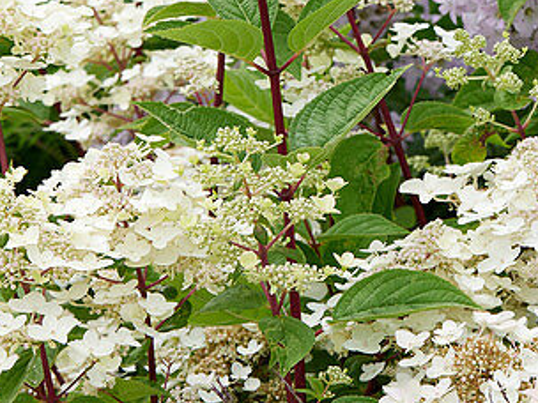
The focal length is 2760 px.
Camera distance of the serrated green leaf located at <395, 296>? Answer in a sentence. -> From the viewpoint of this photo, the serrated green leaf located at <395, 296> is 1.84 meters away.
